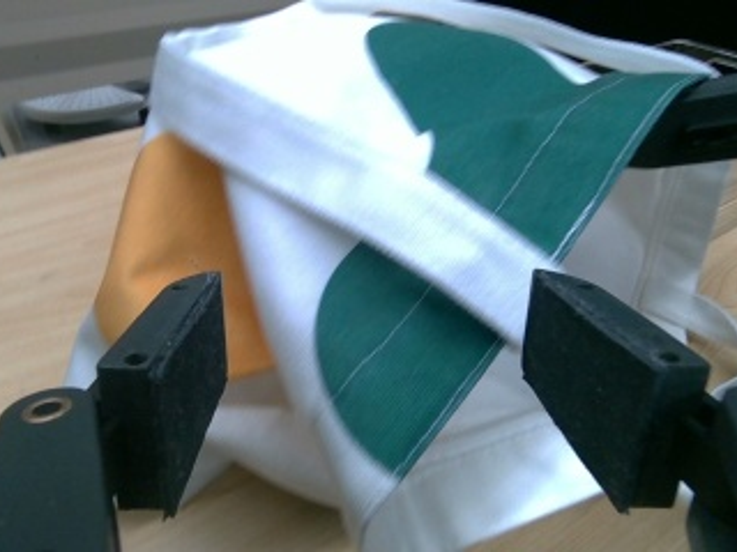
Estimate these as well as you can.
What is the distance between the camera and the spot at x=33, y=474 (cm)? 5.1 cm.
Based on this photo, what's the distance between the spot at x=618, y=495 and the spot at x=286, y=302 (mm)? approx 91 mm
